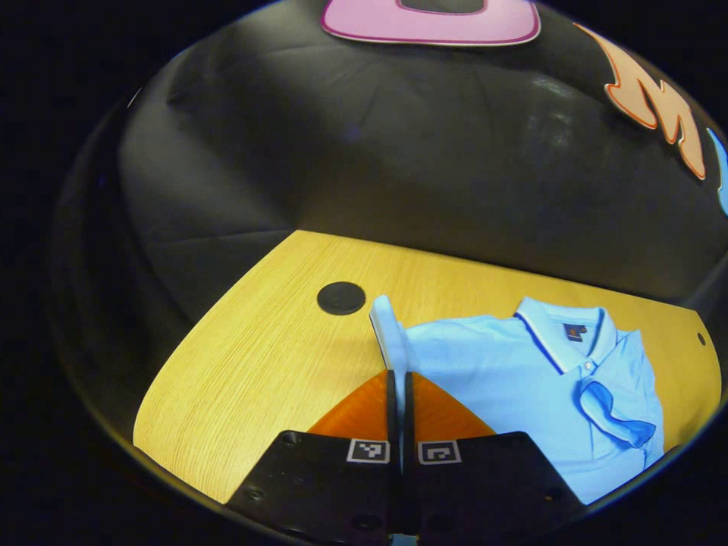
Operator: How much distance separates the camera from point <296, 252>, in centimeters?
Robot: 29.2
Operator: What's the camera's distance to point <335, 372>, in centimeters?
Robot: 16.2
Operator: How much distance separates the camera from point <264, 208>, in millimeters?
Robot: 327
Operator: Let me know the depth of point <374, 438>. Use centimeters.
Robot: 7.1
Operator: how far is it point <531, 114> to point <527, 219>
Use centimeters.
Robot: 14.6
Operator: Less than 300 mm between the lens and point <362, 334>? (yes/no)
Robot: yes
